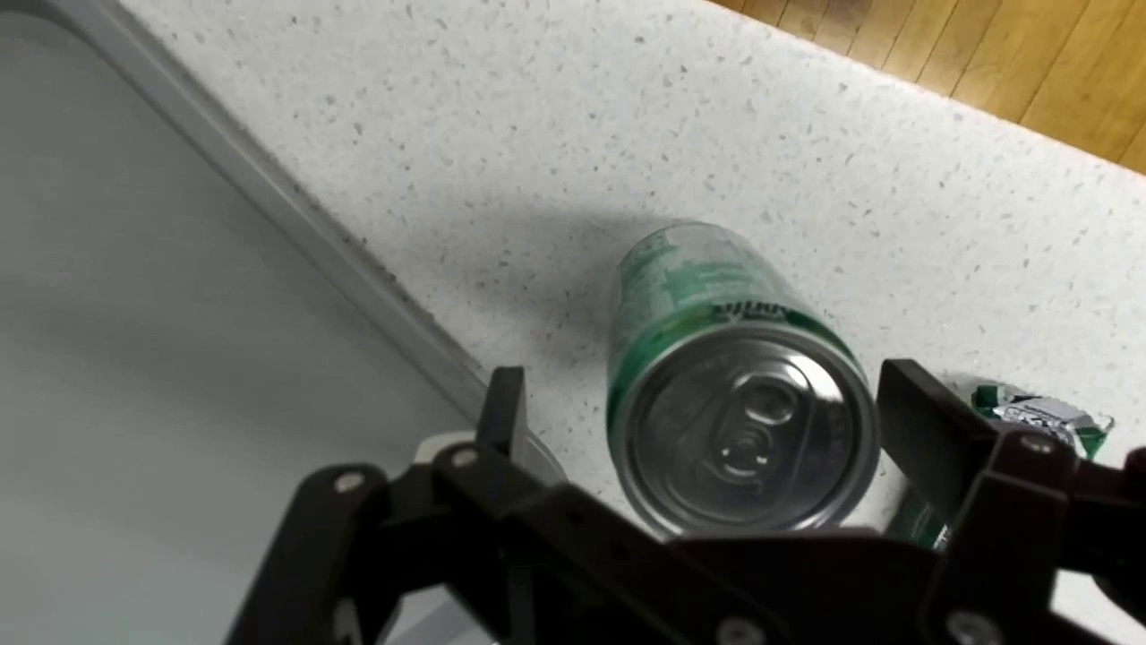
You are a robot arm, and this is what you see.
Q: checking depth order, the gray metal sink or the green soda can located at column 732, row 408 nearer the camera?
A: the green soda can
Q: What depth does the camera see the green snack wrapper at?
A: 24.6 centimeters
